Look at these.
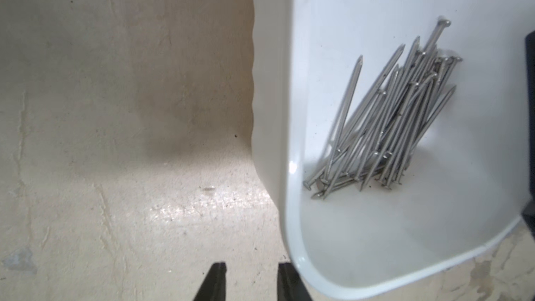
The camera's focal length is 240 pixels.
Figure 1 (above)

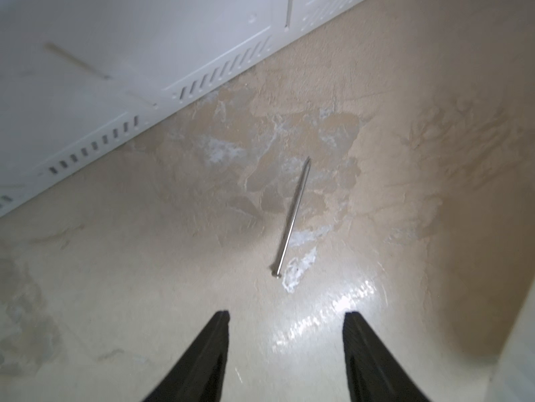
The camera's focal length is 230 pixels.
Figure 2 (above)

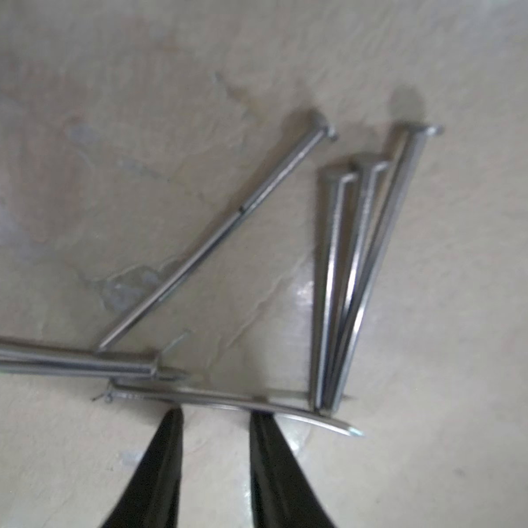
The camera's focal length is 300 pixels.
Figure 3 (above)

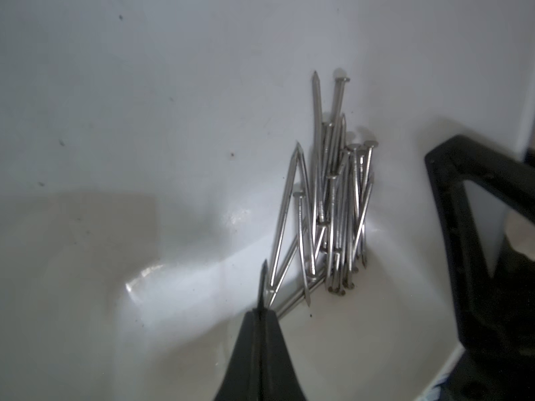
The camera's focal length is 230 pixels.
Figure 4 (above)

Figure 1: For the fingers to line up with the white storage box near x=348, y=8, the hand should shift 2in to the right.
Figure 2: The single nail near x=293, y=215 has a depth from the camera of 6in.
